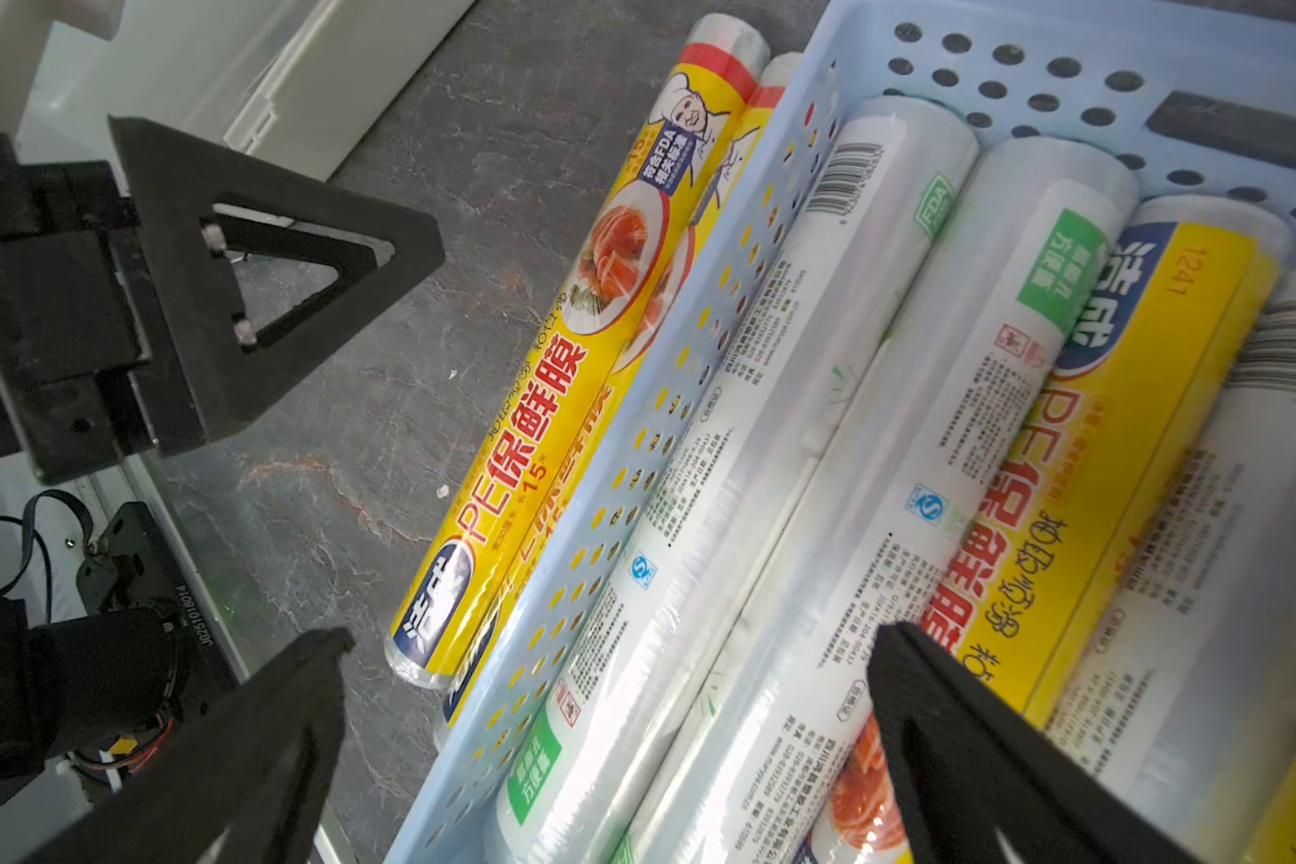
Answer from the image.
1. Measure the width of the plastic wrap @ column 666, row 176 from the image.
A: 3.8 centimetres
B: 0.9 centimetres
C: 1.9 centimetres
D: 0.4 centimetres
A
2. I'm curious how long the plastic wrap @ column 666, row 176 is.
A: 14.6 centimetres
B: 30.3 centimetres
B
3. Of the two, the plastic wrap @ column 666, row 176 and the white roll @ column 878, row 206, which one is farther back?
A: the white roll
B: the plastic wrap
B
4. Please report the distance between the lens and the basket.
A: 1.7 centimetres
B: 7.1 centimetres
C: 3.5 centimetres
D: 14.6 centimetres
D
5. Find the distance between the plastic wrap @ column 666, row 176 and the white roll @ column 878, row 206.
A: 18.3 centimetres
B: 8.6 centimetres
B
